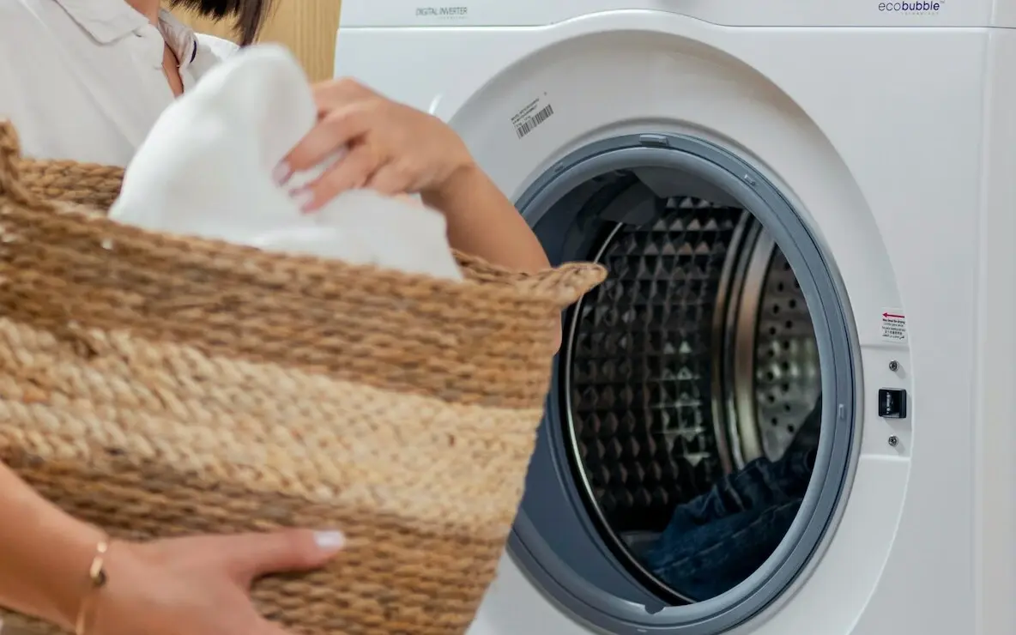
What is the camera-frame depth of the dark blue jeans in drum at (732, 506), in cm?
231.8
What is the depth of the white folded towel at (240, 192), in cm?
162.6
